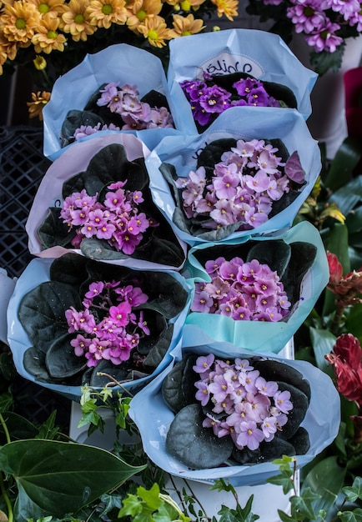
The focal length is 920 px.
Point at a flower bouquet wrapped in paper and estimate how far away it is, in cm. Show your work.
Pixel: (233, 414)
Opposite edges: (133, 419), (339, 408)
Size in pixels = sqrt((339 - 133)**2 + (419 - 408)**2) = 206 px
Actual size ~ 24.9 cm
Depth = focal length * actual size / size in pixels = 920 * 24.9 / 206 = 111.2 cm
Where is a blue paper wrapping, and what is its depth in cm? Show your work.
Pixel: (236, 474)
Opposite edges: (138, 426), (339, 414)
Size in pixels = sqrt((339 - 138)**2 + (426 - 414)**2) = 201 px
Actual size ~ 24.6 cm
Depth = focal length * actual size / size in pixels = 920 * 24.6 / 201 = 112.6 cm
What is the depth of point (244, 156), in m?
1.233
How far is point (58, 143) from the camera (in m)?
1.307
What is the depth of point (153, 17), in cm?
134.8
